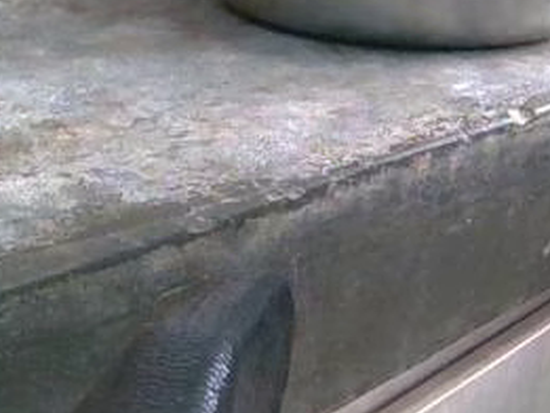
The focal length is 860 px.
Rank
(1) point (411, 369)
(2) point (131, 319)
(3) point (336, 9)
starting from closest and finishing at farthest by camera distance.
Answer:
(2) point (131, 319)
(1) point (411, 369)
(3) point (336, 9)

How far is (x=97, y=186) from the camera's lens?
0.201m

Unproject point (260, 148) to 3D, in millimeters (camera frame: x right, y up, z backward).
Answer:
(-3, 15, -223)

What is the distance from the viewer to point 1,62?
28.8cm

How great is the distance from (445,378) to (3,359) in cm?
15.8

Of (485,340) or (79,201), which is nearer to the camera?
(79,201)

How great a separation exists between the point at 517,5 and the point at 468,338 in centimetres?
11.9

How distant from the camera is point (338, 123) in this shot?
0.242 m

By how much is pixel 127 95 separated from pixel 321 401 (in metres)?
0.104

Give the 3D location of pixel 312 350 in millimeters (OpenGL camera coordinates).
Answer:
(10, -38, -227)

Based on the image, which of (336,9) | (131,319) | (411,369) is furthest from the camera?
(336,9)

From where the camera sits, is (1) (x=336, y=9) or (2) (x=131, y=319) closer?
(2) (x=131, y=319)

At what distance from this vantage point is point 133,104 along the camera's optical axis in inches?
9.89

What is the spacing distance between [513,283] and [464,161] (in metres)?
0.066

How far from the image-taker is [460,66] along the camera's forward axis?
29.5 centimetres

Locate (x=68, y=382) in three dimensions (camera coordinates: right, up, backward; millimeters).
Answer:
(-41, -35, -179)

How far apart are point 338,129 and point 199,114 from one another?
0.128 ft

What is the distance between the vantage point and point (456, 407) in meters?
0.288

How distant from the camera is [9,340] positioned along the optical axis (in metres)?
0.167

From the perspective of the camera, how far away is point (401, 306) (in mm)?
246

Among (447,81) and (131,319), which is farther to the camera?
(447,81)

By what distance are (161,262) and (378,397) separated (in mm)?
102

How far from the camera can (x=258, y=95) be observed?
0.262m
